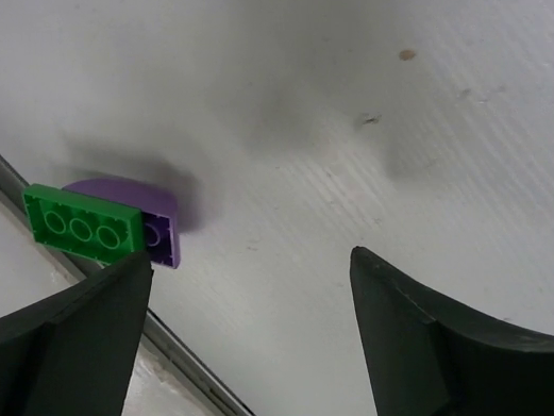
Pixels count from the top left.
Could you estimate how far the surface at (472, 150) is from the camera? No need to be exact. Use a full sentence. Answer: The surface at (472, 150) sits 158mm from the camera.
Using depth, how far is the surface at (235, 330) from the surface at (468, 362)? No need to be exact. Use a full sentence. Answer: A straight line from the surface at (235, 330) to the surface at (468, 362) would be 199mm long.
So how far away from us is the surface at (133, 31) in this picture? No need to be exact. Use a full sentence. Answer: As far as I can tell, the surface at (133, 31) is 177mm from the camera.
